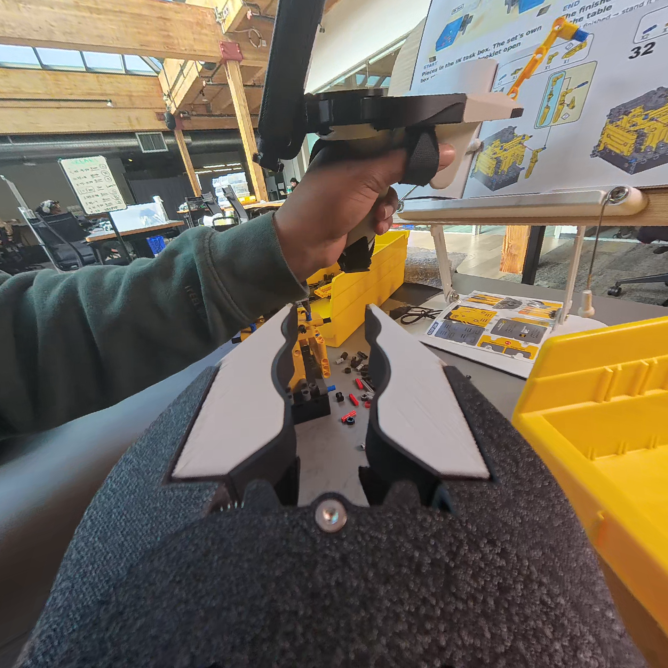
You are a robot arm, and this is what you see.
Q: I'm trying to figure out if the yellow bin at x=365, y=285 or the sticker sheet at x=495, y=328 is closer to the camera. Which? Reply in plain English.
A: The closer one is the sticker sheet.
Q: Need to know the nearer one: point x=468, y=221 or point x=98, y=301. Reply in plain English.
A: Point x=98, y=301 is closer.
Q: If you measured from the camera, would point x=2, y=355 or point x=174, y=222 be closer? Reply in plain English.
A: Point x=2, y=355.
